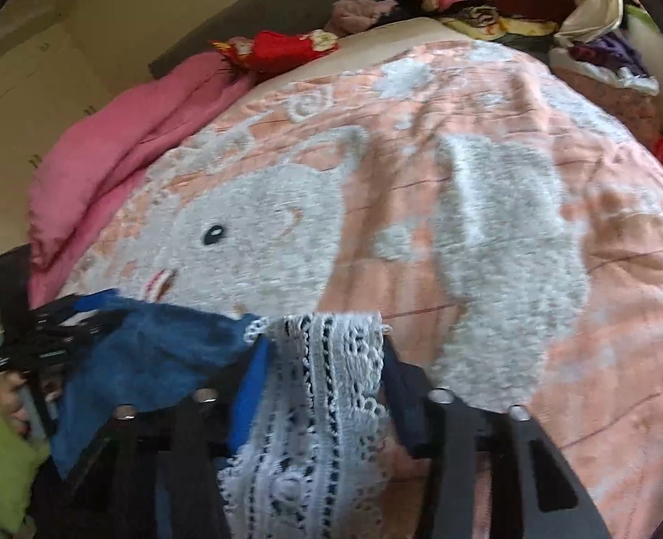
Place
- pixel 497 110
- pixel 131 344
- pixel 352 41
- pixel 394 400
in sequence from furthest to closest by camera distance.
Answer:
1. pixel 352 41
2. pixel 497 110
3. pixel 131 344
4. pixel 394 400

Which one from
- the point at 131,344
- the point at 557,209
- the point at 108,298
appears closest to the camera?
the point at 557,209

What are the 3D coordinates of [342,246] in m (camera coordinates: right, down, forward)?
(0.006, -0.013, 0.157)

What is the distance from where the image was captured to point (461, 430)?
0.192ft

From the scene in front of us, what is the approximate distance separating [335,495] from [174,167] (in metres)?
0.59

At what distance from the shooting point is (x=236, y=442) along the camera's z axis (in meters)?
0.06

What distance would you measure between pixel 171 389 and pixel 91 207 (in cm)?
74.2

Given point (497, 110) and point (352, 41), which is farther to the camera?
point (352, 41)

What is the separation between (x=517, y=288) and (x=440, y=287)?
0.04 metres

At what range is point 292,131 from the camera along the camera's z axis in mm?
317

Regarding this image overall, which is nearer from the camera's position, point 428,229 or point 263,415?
point 263,415

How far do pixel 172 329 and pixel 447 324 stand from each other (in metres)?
0.15

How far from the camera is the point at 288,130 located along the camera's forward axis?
32.5cm

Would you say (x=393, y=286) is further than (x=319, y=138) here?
No

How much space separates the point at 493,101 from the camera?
7.62 inches

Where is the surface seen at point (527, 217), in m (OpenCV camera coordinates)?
(0.102, -0.028, 0.117)

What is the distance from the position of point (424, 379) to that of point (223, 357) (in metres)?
0.10

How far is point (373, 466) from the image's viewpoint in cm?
7.8

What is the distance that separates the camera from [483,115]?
183 millimetres

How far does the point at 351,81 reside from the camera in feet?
1.19

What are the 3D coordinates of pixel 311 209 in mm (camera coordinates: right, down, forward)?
(-14, -43, 195)

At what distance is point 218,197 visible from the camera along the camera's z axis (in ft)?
0.93

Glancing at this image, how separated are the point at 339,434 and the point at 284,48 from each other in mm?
1054
